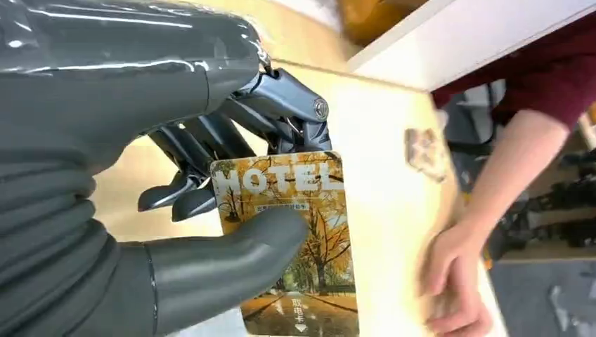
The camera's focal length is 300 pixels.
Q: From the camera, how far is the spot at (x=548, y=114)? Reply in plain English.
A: In camera coordinates, the spot at (x=548, y=114) has a depth of 15.8 in.
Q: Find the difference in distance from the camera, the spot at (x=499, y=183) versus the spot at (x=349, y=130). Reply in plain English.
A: With the spot at (x=349, y=130) set to zero depth, the spot at (x=499, y=183) sits at 2.7 in.
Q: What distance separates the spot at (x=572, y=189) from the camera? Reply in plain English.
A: The camera is separated from the spot at (x=572, y=189) by 59.7 in.
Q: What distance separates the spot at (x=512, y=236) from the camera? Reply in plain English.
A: In this image, the depth of the spot at (x=512, y=236) is roughly 71.5 in.
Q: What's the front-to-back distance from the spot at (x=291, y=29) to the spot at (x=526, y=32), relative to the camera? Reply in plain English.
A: In this image, the spot at (x=526, y=32) is behind the spot at (x=291, y=29) by roughly 1.9 in.
